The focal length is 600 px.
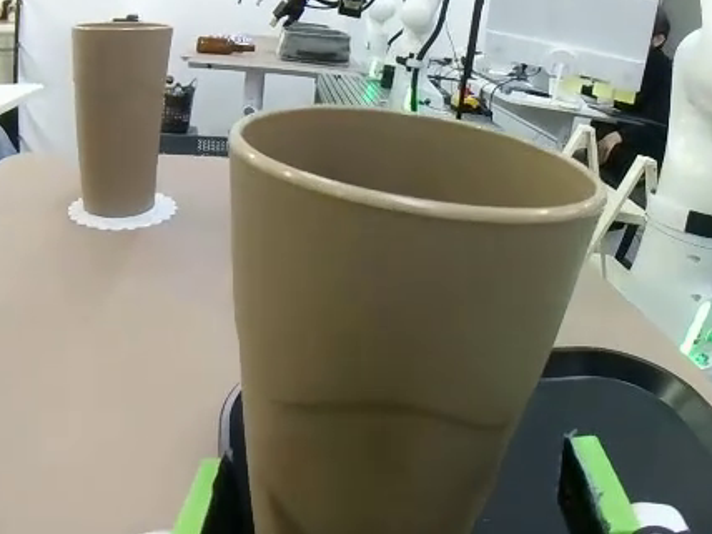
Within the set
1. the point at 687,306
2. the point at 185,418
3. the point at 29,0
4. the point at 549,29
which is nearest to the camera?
the point at 185,418

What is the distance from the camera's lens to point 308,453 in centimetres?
13.2

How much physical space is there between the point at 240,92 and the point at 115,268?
2592 millimetres

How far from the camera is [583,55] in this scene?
2.004m

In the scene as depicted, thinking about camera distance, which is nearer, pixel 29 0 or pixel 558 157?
pixel 558 157

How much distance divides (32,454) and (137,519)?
0.063 metres

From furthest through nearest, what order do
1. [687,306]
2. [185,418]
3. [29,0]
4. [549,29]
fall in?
[29,0] > [549,29] > [687,306] > [185,418]

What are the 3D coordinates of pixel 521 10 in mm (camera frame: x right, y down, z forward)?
(592, -939, 2011)

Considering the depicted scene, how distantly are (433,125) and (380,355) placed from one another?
0.086m

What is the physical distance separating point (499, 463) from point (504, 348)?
4.7 centimetres

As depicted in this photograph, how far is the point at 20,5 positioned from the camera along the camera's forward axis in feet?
8.209

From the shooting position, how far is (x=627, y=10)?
1.807 metres

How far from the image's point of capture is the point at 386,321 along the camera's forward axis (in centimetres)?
10.8

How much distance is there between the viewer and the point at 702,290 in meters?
0.594

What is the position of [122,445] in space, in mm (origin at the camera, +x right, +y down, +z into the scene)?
(-107, 80, 252)

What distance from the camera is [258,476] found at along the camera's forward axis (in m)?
0.153

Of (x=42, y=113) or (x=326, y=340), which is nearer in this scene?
(x=326, y=340)

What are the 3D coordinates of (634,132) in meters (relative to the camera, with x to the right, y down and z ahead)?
(1.211, -0.592, 2.399)

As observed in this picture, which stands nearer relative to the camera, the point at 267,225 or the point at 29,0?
the point at 267,225

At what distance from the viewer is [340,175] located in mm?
173

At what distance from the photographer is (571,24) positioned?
76.41 inches

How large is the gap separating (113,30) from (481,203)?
35.4cm

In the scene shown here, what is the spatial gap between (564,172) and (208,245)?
353 millimetres
